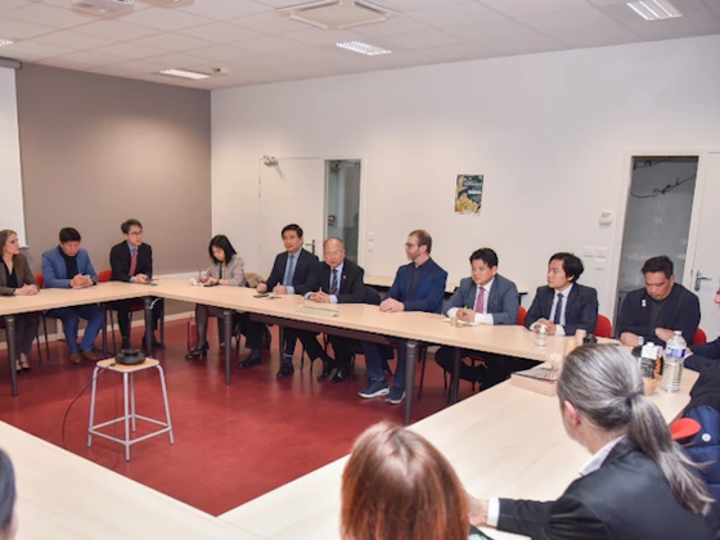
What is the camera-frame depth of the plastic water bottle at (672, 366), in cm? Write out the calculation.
Edges: (678, 331), (668, 393)
Actual span parallel to the image plane ≈ 32.5 cm
Span in the image = √((678 - 668)² + (393 - 331)²) = 63 px
Focal length ≈ 640 px
Depth = focal length × actual span / span in the image = 640 × 32.5 / 63 = 330.2 cm
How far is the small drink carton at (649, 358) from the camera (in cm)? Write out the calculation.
Edges: (652, 342), (644, 377)
Actual span parallel to the image plane ≈ 18.7 cm
Span in the image = √((652 - 644)² + (377 - 342)²) = 36 px
Depth = focal length × actual span / span in the image = 640 × 18.7 / 36 = 332.4 cm
